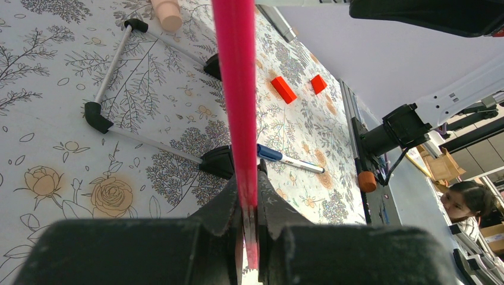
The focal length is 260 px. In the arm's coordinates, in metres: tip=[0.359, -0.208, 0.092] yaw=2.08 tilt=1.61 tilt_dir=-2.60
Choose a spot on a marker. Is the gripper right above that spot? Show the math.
Marker: at (267, 154)
Spot straight below the gripper: (180, 227)
Offset right in the image ≈ 0.087 m
Offset up in the image ≈ 0.116 m
Image right, in the arm's axes = (cos(yaw), sin(yaw)) = (cos(2.08), sin(2.08)) = (-0.487, 0.873)
Image up, in the arm's axes = (-sin(yaw), cos(yaw)) = (-0.873, -0.487)
Move = offset right × image right + offset up × image up = 0.087 × (-0.487, 0.873) + 0.116 × (-0.873, -0.487) = (-0.144, 0.019) m
Goal = tip + move = (0.359, -0.208) + (-0.144, 0.019) = (0.215, -0.189) m
Distance to move = √((-0.144)² + 0.019²) = 0.145 m
Lined up (within 0.02 m)? 0.145 ≥ 0.02, so no
